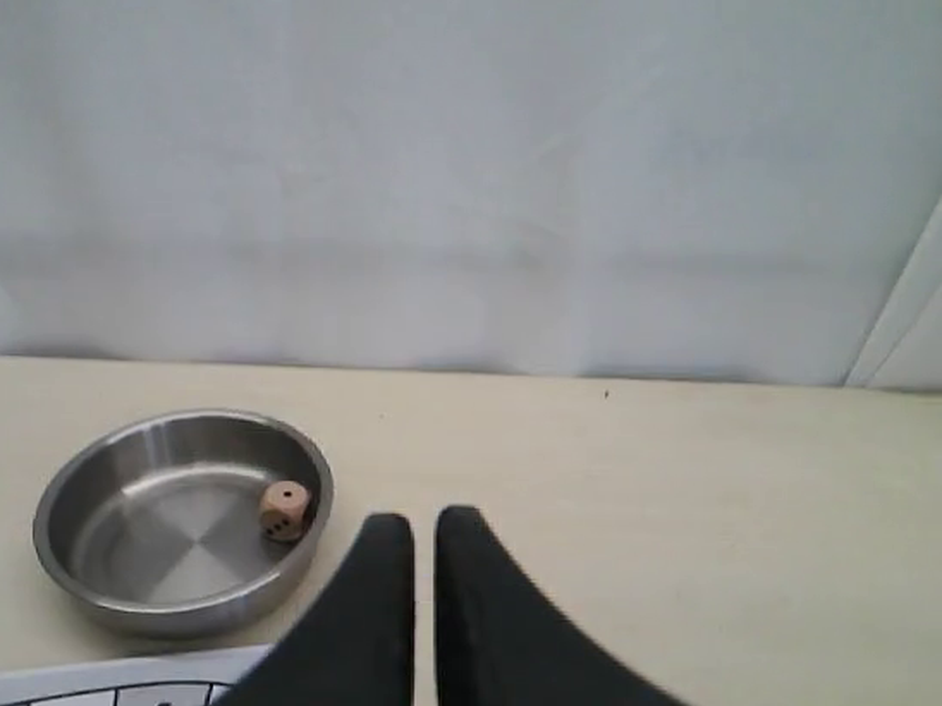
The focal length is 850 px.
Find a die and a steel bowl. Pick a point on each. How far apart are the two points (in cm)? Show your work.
Die: pixel (282, 504), depth ≈ 54.3 cm
Steel bowl: pixel (145, 524), depth ≈ 56.5 cm
Offset in the image plane ≈ 9.5 cm
Depth offset = 56.5 - 54.3 = 2.2 cm
Total distance = √(offset in the image plane² + depth offset²) = √(9.5² + 2.2²) = 9.8 cm
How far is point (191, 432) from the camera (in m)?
0.601
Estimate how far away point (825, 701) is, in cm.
46.5
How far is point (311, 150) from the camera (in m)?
0.615
